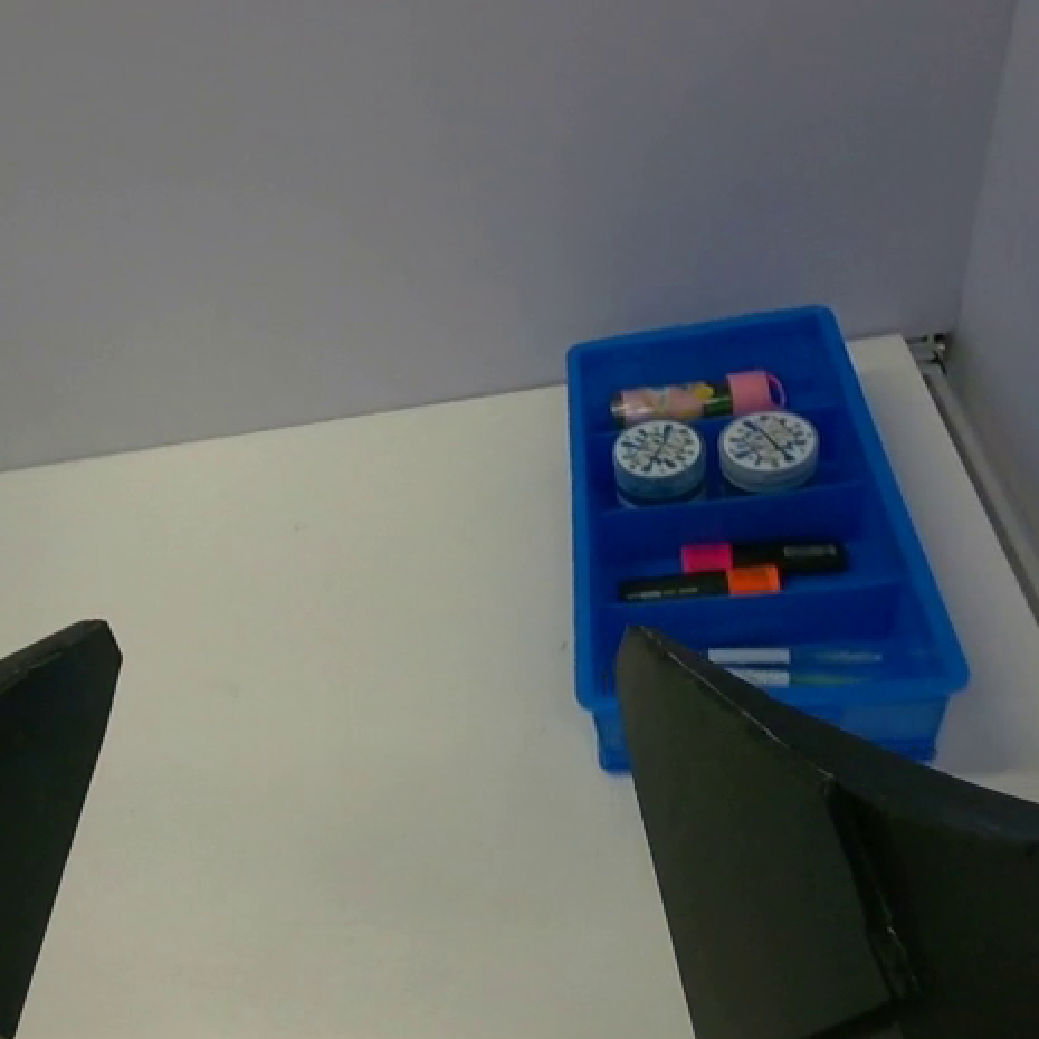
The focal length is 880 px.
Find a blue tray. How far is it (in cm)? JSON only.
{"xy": [883, 604], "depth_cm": 50.8}
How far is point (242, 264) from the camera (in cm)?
76.1
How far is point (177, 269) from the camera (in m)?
0.772
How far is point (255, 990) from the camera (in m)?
0.516
